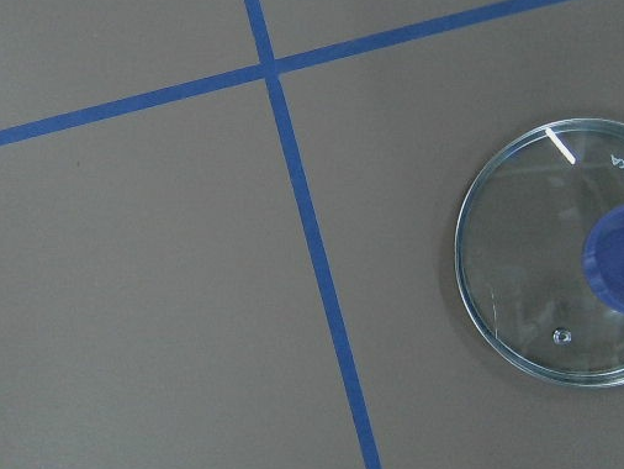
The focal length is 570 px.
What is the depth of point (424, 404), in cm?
37.8
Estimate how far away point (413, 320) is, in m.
0.38
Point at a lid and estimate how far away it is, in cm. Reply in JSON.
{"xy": [544, 222], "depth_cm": 37.9}
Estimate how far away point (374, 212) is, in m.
0.38
